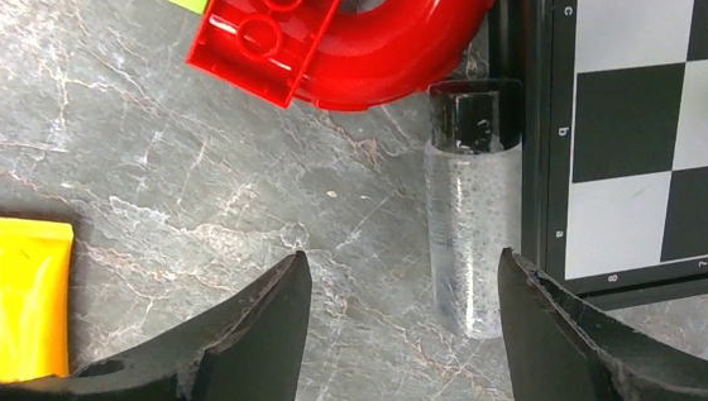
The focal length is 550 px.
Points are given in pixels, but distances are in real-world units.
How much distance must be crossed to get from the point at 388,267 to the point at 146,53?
116 millimetres

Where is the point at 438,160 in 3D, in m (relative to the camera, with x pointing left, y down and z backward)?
(-0.028, -0.013, -0.181)

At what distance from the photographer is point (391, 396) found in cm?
24.6

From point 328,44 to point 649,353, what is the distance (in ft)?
0.436

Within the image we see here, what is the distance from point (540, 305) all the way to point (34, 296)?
175mm

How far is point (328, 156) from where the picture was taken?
0.200 metres

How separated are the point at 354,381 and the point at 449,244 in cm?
8.8

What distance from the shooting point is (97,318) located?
0.219 m

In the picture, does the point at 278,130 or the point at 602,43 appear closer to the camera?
the point at 602,43

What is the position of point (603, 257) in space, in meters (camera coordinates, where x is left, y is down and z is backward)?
(-0.087, 0.020, -0.181)

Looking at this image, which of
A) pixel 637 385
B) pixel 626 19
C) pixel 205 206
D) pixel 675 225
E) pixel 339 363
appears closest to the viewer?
pixel 637 385

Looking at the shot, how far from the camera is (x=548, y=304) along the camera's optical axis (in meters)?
0.100

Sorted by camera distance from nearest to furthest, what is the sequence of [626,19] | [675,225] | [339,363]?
[626,19] < [675,225] < [339,363]

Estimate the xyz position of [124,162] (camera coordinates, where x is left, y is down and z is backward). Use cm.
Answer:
(7.8, -1.3, -19.6)

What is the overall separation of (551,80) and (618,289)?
0.082 metres

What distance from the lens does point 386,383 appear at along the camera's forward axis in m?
0.242

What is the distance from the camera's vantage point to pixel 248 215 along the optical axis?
20.7 cm

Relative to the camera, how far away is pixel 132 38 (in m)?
0.181

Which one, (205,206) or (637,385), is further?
(205,206)

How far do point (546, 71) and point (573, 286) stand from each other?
0.077 meters

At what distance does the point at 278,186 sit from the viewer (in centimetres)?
20.3

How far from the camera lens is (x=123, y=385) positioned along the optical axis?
0.207 ft

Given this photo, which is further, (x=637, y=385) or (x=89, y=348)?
(x=89, y=348)
